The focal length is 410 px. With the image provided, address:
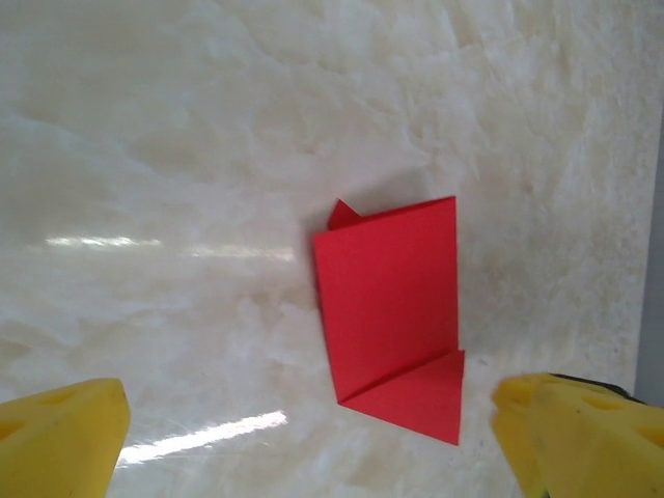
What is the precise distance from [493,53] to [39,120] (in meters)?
0.291

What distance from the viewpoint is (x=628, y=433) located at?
0.067m

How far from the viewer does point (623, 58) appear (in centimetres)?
46.7

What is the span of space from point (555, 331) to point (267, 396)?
329 mm

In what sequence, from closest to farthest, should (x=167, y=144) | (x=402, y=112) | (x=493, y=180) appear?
(x=167, y=144)
(x=402, y=112)
(x=493, y=180)

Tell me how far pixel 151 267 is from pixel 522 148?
0.304m

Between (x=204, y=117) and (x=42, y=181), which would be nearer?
(x=42, y=181)

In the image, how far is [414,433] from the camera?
0.895 ft

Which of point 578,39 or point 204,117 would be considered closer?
point 204,117

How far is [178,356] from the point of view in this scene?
17.0 centimetres

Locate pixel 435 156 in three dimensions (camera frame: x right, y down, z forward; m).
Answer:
(0.071, -0.062, 0.264)

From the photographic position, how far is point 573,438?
0.258 ft

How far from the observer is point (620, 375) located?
550 mm

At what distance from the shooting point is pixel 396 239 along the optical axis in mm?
225

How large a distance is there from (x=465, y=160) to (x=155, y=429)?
24.8cm

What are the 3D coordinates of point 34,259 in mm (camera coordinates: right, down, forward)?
(-98, 2, 137)

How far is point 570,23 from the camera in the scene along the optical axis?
1.225 ft
